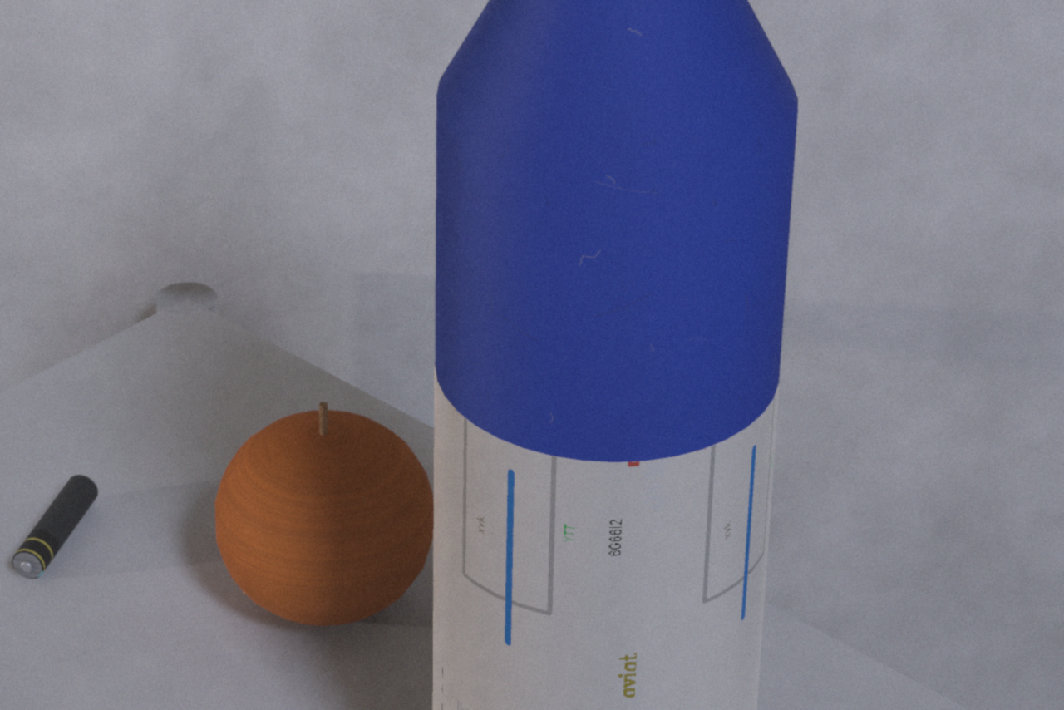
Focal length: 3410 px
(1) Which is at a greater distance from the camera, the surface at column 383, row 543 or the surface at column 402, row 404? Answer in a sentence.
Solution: I think the surface at column 402, row 404.
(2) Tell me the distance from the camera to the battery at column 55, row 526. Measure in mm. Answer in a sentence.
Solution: It's 1057 millimeters away.
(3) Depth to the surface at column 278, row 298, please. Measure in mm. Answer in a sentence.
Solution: Its depth is about 1227 millimeters.
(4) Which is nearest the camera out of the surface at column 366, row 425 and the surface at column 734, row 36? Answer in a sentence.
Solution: The surface at column 734, row 36 is the nearer one.
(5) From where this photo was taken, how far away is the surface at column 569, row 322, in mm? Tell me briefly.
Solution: Maybe 814 millimeters.
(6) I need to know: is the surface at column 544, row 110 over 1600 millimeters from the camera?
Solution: Nope
